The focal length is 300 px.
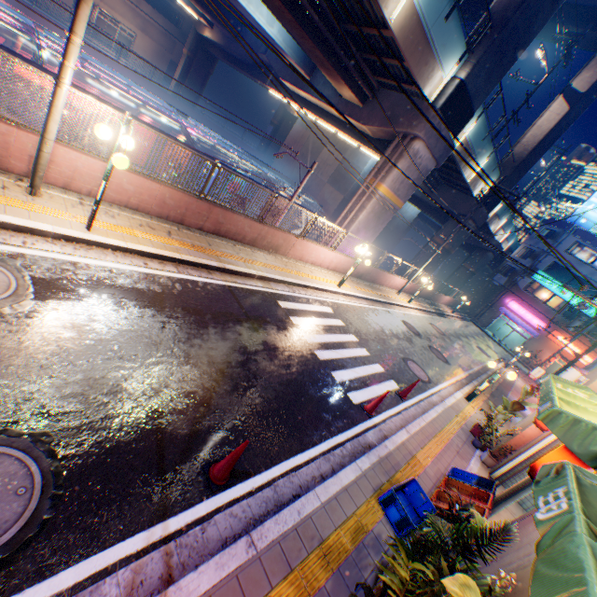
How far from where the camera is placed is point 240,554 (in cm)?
351

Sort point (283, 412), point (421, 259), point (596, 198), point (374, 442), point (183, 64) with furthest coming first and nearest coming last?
1. point (596, 198)
2. point (183, 64)
3. point (421, 259)
4. point (374, 442)
5. point (283, 412)

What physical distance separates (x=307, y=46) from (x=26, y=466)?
59.3ft

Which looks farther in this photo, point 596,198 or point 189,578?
point 596,198

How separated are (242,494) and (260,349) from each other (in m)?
3.39

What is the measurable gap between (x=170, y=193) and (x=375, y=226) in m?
13.4

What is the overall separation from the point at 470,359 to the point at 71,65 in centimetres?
2400

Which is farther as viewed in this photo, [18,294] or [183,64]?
[183,64]

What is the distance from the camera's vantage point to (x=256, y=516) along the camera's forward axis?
13.6 ft

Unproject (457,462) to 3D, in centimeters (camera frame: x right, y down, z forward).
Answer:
(437, 450, 821)

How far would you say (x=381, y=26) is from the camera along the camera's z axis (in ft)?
39.6

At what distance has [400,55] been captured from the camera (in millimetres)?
13359

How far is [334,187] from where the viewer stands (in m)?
30.6

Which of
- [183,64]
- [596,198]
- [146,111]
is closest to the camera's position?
[146,111]

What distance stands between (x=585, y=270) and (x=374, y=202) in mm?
33850

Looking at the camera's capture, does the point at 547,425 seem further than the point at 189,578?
Yes

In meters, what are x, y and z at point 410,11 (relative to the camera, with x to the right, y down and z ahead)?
(4.28, -10.93, 11.38)

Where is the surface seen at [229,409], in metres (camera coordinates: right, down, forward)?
(-1.24, 1.97, 5.32)

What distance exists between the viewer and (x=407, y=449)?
7262mm

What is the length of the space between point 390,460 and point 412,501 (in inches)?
33.5

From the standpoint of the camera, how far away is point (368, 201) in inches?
675

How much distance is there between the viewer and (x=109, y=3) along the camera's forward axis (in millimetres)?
34719

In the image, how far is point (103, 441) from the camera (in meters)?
3.78
